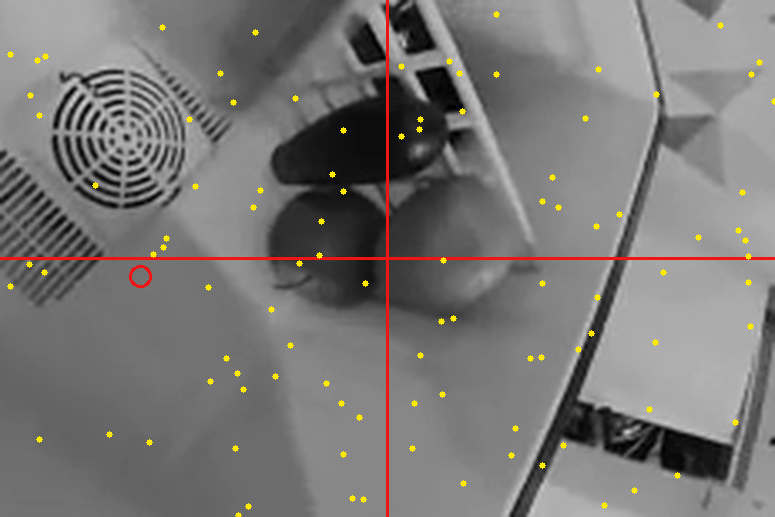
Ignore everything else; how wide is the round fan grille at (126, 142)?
about 0.078 m
